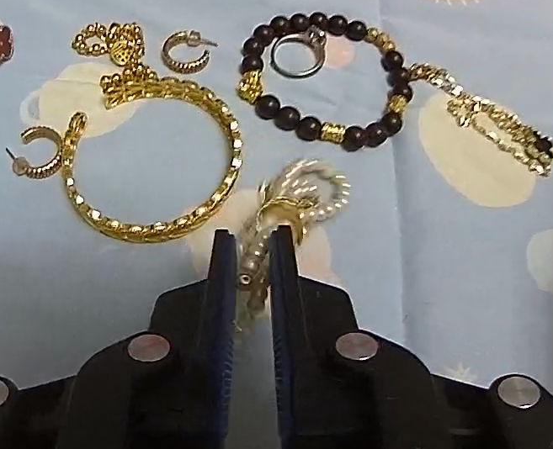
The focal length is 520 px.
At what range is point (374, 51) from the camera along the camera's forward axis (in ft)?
0.645

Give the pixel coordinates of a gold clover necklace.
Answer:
(500, 129)

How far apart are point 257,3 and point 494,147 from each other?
0.362ft

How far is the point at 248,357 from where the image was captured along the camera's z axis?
14.6 centimetres

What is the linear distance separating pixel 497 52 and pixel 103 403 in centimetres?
20.9

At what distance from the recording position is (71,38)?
0.578ft

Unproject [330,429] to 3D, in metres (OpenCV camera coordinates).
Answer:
(0.008, 0.031, 0.074)

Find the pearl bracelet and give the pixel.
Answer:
(298,205)

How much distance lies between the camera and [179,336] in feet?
0.292

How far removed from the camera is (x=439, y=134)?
185 mm

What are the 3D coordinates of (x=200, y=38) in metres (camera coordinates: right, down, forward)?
(-0.028, -0.069, 0.184)

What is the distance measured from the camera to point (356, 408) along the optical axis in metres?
0.078

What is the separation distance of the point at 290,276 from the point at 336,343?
0.024m

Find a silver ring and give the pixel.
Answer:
(295,58)

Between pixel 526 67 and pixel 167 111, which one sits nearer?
pixel 167 111

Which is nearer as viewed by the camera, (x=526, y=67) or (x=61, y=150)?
(x=61, y=150)

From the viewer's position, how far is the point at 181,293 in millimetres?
101

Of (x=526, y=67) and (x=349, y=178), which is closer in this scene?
(x=349, y=178)

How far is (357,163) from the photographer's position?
0.176 meters

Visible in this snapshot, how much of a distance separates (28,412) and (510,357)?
143 mm
